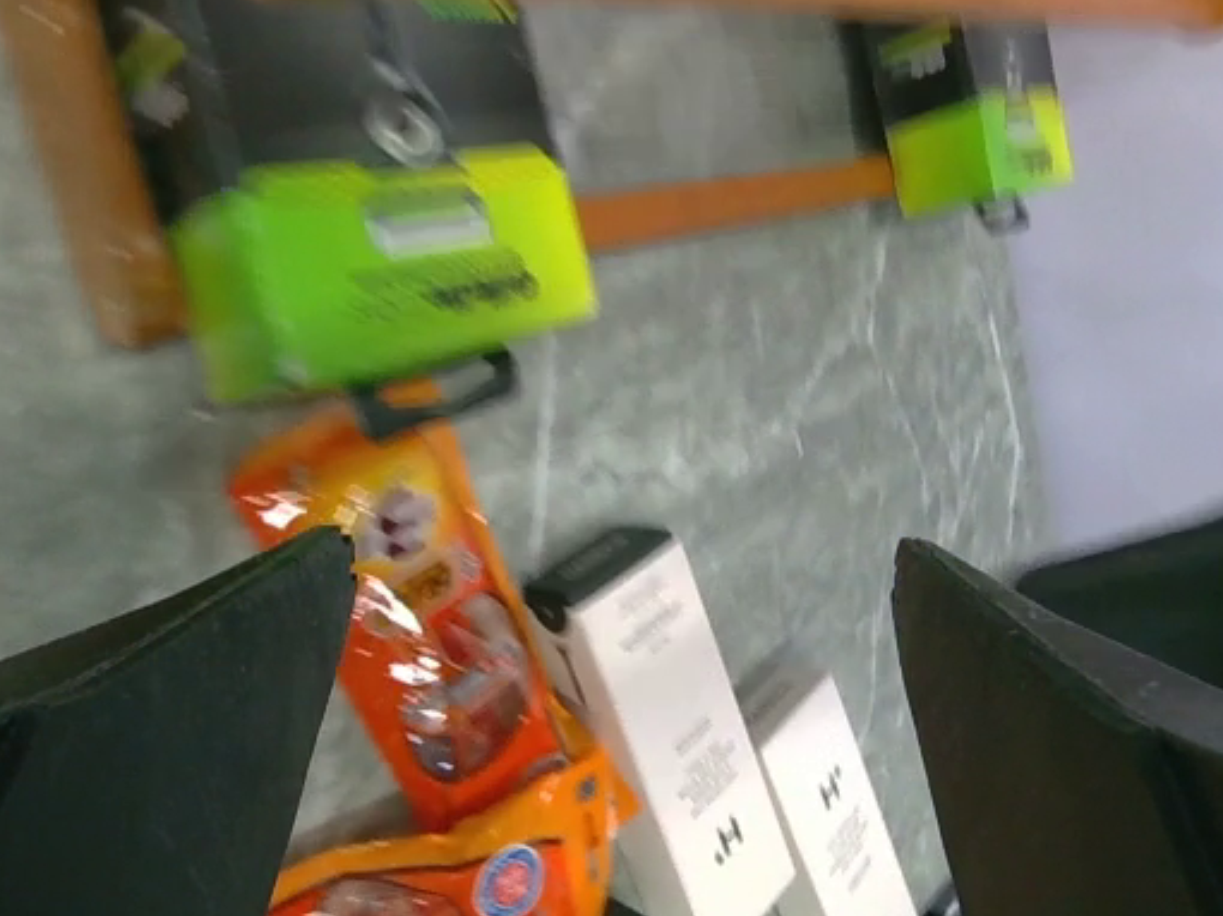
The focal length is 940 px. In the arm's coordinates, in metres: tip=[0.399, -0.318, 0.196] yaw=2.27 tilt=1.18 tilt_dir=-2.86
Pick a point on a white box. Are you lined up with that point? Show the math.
White box: pixel (627, 639)
Going straight down, the gripper lands at: (219, 553)
Offset right in the picture ≈ 0.133 m
Offset up in the picture ≈ -0.028 m
Picture right, in the arm's axes = (cos(yaw), sin(yaw)) = (cos(2.27), sin(2.27)) = (-0.644, 0.765)
Picture up, in the arm's axes = (-sin(yaw), cos(yaw)) = (-0.765, -0.644)
Move = offset right × picture right + offset up × picture up = 0.133 × (-0.644, 0.765) + (-0.028) × (-0.765, -0.644) = (-0.064, 0.120) m
Target = tip + move = (0.399, -0.318) + (-0.064, 0.120) = (0.335, -0.198) m
Length of the move = √((-0.064)² + 0.120²) = 0.136 m
Lined up (within 0.02 m)? 0.136 ≥ 0.02, so no
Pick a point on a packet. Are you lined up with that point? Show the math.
Packet: pixel (440, 675)
Going straight down, the gripper lands at: (219, 553)
Offset right in the picture ≈ 0.063 m
Offset up in the picture ≈ -0.037 m
Picture right, in the arm's axes = (cos(yaw), sin(yaw)) = (cos(2.27), sin(2.27)) = (-0.644, 0.765)
Picture up, in the arm's axes = (-sin(yaw), cos(yaw)) = (-0.765, -0.644)
Move = offset right × picture right + offset up × picture up = 0.063 × (-0.644, 0.765) + (-0.037) × (-0.765, -0.644) = (-0.012, 0.072) m
Target = tip + move = (0.399, -0.318) + (-0.012, 0.072) = (0.387, -0.246) m
Length of the move = √((-0.012)² + 0.072²) = 0.073 m
Lined up (within 0.02 m)? 0.073 ≥ 0.02, so no
